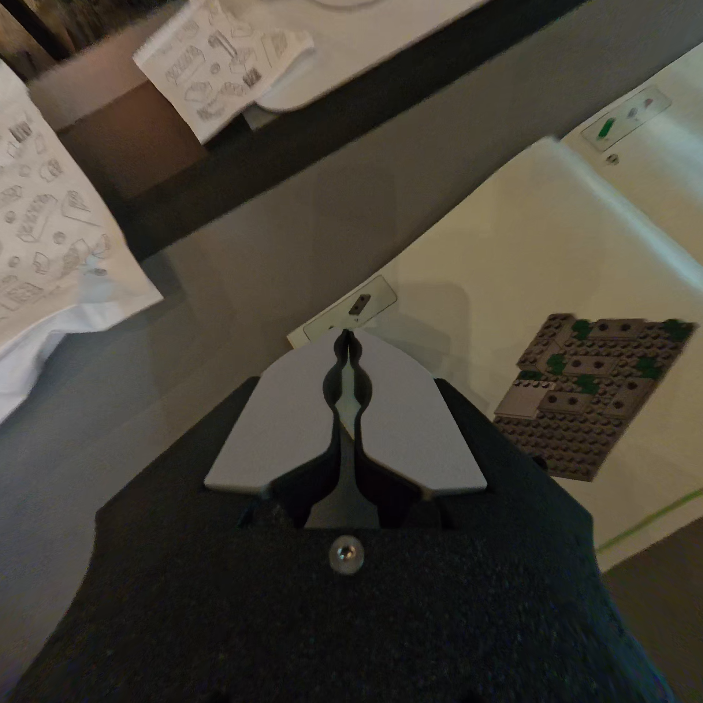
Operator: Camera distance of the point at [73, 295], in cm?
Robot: Maybe 14.4 cm.
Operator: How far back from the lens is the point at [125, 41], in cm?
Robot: Somewhere near 23.2 cm.
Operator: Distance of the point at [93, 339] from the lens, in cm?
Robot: About 18.3 cm from the camera.
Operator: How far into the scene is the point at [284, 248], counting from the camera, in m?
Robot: Looks like 0.182 m.
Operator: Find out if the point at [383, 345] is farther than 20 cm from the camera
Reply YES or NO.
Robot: NO
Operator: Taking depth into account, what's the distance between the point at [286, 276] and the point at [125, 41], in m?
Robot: I'd say 0.248 m.
